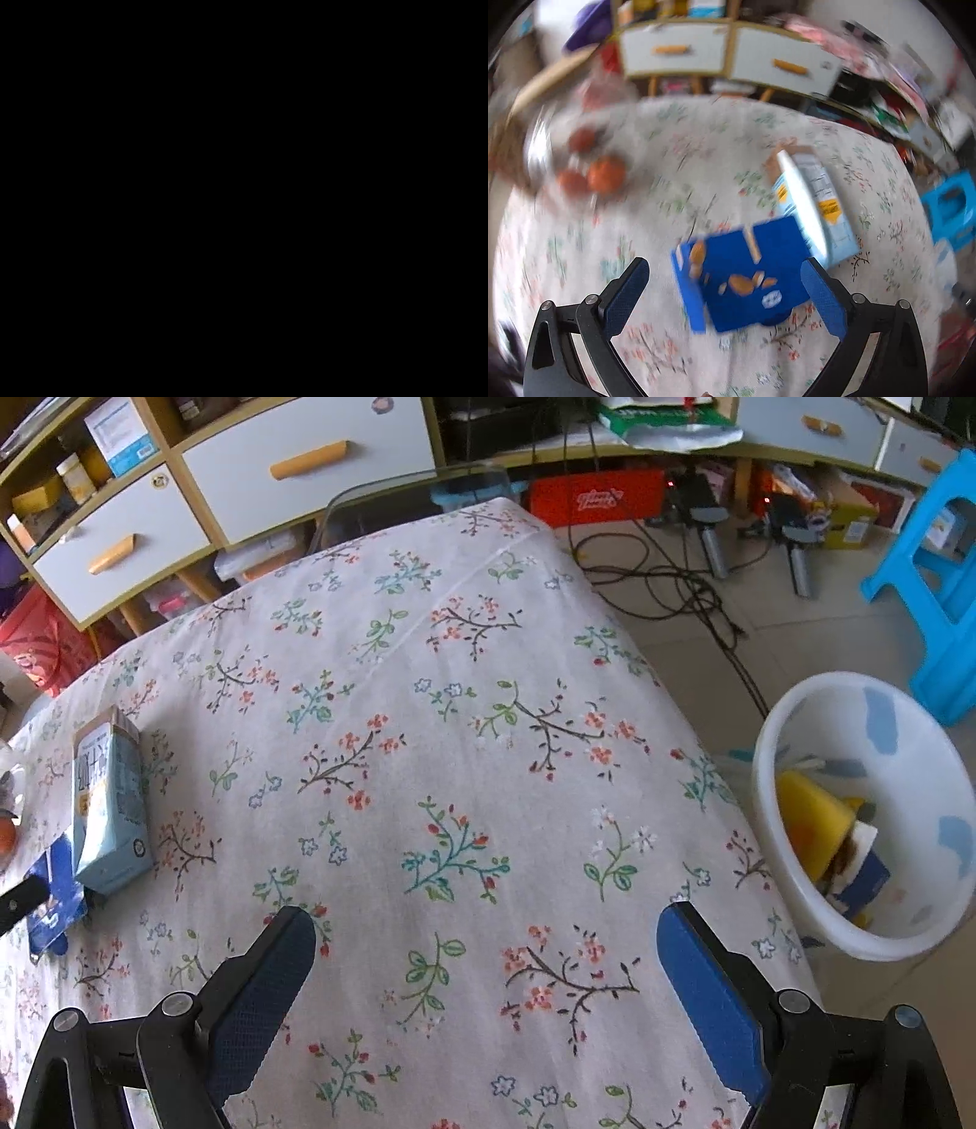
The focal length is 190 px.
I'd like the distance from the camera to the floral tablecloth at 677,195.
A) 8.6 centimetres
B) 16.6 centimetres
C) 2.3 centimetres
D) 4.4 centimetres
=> B
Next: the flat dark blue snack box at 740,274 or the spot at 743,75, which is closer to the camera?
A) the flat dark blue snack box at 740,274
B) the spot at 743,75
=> A
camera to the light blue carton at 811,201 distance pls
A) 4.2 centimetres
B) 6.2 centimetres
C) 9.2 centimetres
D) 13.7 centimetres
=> D
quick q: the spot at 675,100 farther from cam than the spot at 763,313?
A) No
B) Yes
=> B
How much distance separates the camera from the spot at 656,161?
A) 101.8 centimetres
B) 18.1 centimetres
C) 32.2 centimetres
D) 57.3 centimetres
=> B
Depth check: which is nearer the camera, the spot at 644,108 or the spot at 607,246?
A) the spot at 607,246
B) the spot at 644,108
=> A
